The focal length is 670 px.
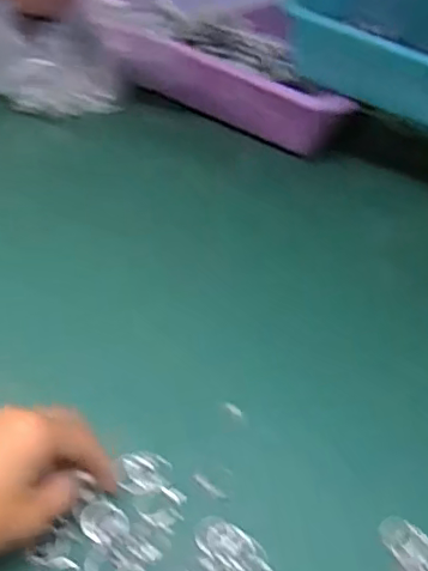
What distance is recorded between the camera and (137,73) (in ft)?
2.266

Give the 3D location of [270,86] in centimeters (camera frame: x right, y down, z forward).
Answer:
(5.1, -17.8, 61.1)

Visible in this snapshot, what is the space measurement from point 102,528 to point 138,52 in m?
0.462

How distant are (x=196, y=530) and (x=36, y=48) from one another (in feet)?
1.607

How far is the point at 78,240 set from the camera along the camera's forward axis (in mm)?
610

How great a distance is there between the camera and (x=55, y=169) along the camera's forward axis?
25.89 inches

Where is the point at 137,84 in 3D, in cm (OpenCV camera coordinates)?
(-7.8, -20.6, 70.3)

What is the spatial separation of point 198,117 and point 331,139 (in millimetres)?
157

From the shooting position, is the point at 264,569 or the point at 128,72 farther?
the point at 128,72

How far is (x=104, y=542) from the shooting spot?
0.383 metres

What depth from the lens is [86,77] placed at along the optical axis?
686 millimetres

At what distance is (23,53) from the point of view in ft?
2.180

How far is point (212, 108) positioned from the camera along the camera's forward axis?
69.3 centimetres

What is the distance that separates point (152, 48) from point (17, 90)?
0.461 feet

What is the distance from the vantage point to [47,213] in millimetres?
631

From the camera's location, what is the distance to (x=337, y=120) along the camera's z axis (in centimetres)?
60.2

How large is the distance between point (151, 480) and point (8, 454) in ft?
0.378

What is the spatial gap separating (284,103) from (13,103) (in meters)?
0.271

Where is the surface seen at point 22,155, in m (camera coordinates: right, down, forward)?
(-0.186, -0.126, 0.667)
